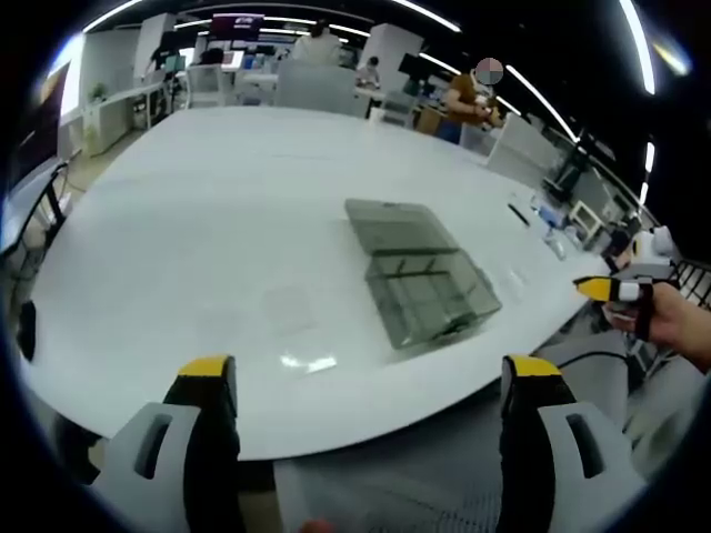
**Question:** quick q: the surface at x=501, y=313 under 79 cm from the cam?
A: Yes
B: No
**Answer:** A: Yes

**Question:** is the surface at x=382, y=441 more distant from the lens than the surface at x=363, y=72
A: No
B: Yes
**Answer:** A: No

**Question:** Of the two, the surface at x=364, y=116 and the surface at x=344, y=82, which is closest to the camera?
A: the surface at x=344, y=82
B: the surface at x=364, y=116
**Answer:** A: the surface at x=344, y=82

